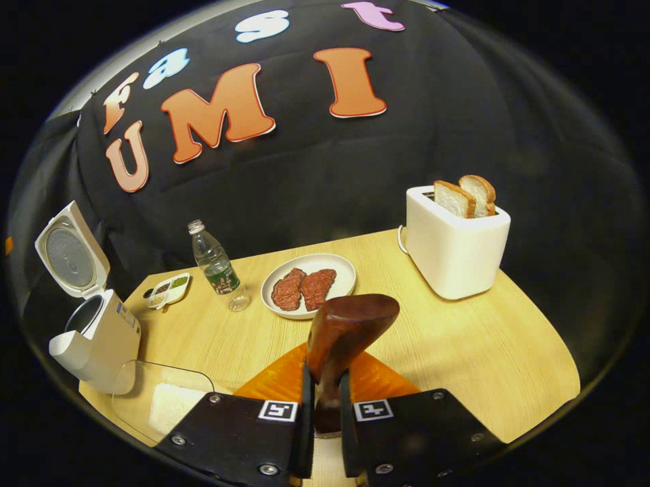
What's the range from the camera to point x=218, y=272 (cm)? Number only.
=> 36.6
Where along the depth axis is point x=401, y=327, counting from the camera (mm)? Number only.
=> 295
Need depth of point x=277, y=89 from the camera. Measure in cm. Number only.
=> 45.1
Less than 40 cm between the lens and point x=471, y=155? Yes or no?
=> no
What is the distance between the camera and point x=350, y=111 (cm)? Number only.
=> 50.0
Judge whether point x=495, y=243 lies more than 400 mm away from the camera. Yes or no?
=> no
